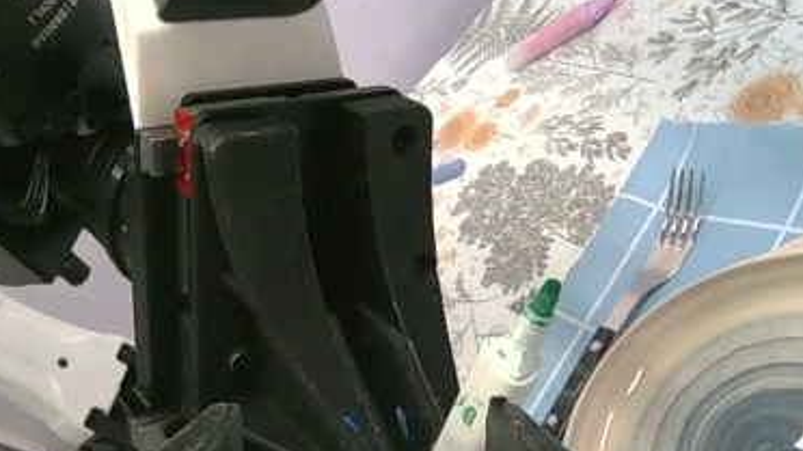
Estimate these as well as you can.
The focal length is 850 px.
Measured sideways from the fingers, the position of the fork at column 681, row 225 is 0.171 m to the right.
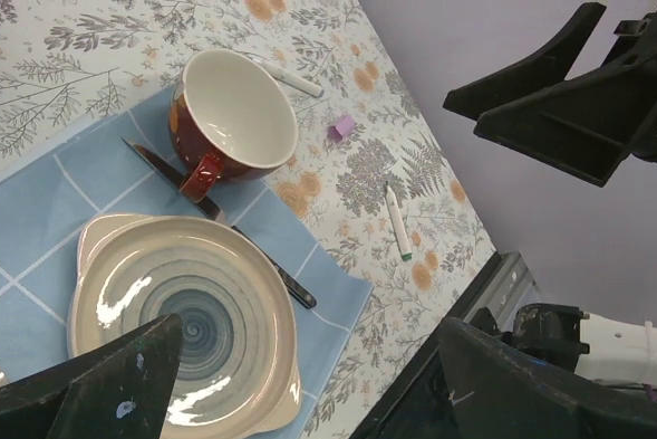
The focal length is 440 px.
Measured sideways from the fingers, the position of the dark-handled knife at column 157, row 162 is 0.138 m to the left.
